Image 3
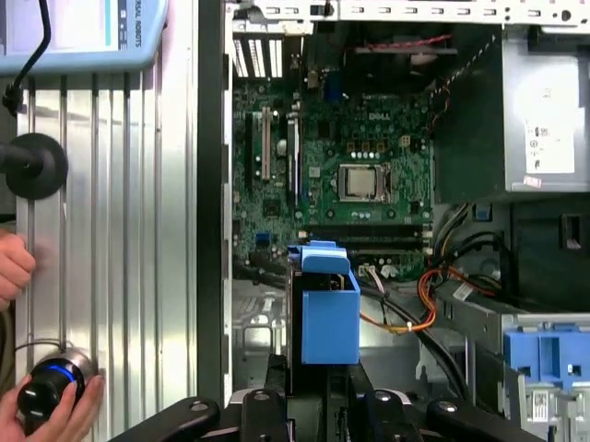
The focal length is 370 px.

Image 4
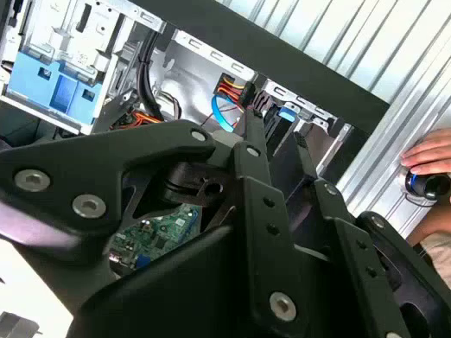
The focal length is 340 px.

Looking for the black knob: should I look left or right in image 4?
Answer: Right
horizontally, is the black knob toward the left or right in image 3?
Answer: Left
